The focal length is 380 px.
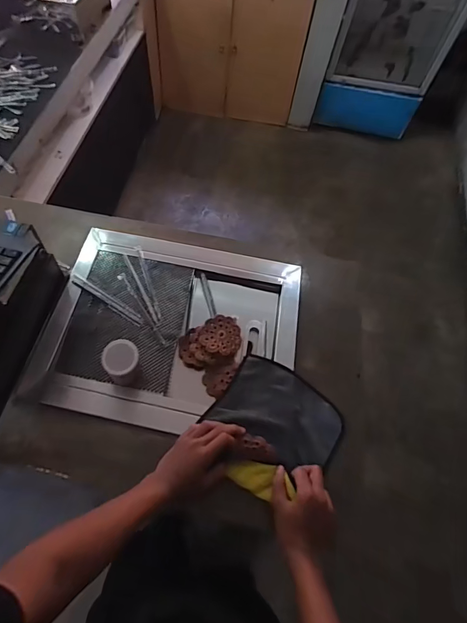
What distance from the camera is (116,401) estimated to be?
0.77 meters

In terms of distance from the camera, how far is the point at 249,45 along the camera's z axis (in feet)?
7.11

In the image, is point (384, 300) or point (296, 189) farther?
point (296, 189)

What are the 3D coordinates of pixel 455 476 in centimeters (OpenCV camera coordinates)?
(84.4, 61.7, 160.8)

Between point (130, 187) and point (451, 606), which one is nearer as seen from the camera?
point (451, 606)

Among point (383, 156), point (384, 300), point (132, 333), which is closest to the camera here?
point (132, 333)

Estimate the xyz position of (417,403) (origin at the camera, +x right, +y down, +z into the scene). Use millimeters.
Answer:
(778, 379, 1742)

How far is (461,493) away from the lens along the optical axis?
1582mm

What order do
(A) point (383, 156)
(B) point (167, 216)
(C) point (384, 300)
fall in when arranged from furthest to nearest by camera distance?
(A) point (383, 156) → (B) point (167, 216) → (C) point (384, 300)

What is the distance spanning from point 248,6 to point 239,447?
7.726 ft

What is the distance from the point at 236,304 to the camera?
89.4 cm

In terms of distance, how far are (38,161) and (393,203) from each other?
1.82 metres

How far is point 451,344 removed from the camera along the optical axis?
6.198ft

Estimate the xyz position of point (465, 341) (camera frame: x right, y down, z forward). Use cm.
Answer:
(107.8, 12.5, 189.7)

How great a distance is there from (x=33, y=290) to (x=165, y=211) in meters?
1.47

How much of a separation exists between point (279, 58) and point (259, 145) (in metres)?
0.52

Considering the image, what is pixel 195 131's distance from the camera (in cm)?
231.2

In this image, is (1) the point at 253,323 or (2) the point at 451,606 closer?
(1) the point at 253,323

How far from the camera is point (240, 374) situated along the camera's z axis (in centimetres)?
79.3

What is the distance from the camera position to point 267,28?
6.782 ft

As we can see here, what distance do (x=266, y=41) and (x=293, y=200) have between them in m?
0.96

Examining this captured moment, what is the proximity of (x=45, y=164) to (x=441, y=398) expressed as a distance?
191.0cm

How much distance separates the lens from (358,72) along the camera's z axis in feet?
7.46
